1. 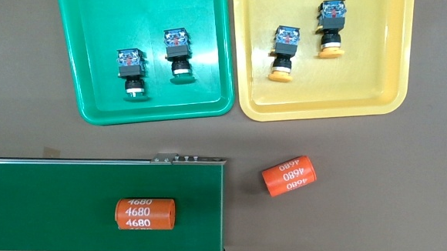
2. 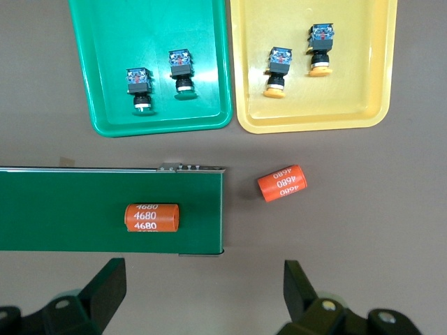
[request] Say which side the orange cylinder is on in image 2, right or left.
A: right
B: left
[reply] B
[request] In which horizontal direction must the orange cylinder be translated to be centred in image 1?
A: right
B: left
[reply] A
